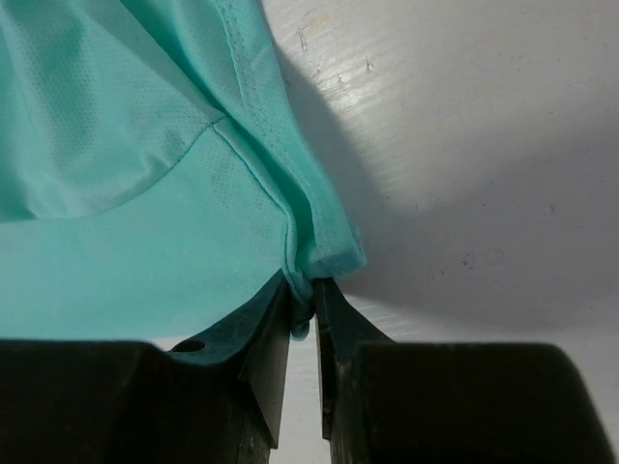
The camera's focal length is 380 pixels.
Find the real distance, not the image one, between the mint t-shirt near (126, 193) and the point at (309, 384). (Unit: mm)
118 mm

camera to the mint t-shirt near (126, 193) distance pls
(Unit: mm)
160 mm

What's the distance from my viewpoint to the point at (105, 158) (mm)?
153 mm

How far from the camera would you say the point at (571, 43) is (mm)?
95 mm

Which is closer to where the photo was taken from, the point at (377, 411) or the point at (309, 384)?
the point at (377, 411)

